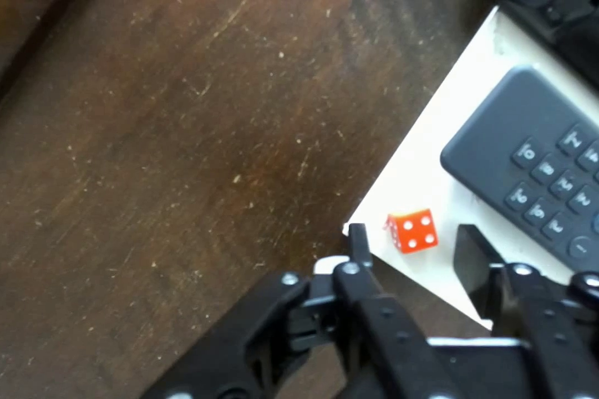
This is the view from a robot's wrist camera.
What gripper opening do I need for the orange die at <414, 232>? Somewhere near 18 mm.
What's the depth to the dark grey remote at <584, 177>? The camera is 148 mm from the dark grey remote at <584, 177>.
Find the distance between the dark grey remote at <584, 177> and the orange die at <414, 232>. Close to 64 mm.
